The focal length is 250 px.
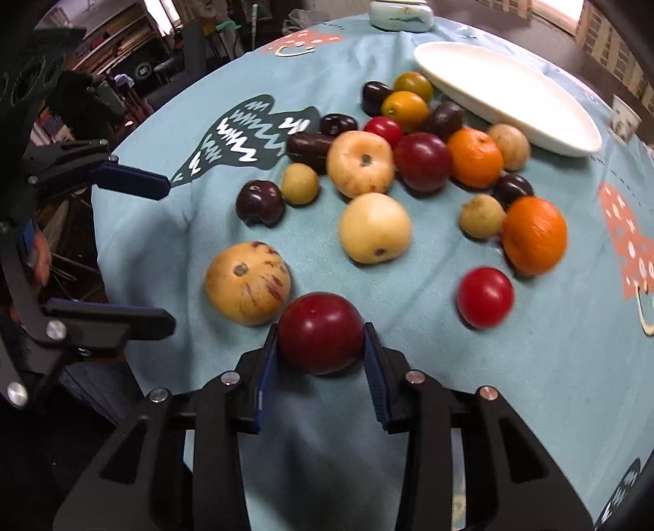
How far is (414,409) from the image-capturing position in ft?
0.206

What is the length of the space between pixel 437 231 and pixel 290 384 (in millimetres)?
124

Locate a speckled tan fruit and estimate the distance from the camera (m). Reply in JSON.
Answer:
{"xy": [247, 282], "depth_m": 0.117}

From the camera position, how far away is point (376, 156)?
0.466 ft

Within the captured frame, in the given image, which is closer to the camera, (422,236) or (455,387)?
(455,387)

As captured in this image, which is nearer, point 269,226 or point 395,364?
point 395,364

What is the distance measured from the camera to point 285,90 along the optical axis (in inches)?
9.29

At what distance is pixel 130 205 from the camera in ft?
0.653

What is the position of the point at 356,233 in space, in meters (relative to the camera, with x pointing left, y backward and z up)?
(-0.016, -0.124, 0.017)

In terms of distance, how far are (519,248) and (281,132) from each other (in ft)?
0.669

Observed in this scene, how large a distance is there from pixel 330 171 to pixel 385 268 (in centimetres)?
6.8

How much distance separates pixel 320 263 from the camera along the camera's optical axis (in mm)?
146

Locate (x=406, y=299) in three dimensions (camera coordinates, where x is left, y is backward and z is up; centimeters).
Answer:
(-4.4, -13.0, -1.8)

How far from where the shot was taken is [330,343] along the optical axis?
96 mm

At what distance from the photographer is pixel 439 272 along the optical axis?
0.133m

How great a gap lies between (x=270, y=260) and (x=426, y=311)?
0.086m

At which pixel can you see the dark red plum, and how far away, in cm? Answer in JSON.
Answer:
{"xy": [321, 331], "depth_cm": 9.7}

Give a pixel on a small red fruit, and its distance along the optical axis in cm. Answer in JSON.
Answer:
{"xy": [484, 296], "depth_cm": 10.2}

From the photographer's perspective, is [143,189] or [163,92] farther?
[163,92]

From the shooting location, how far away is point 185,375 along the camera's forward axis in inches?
4.96
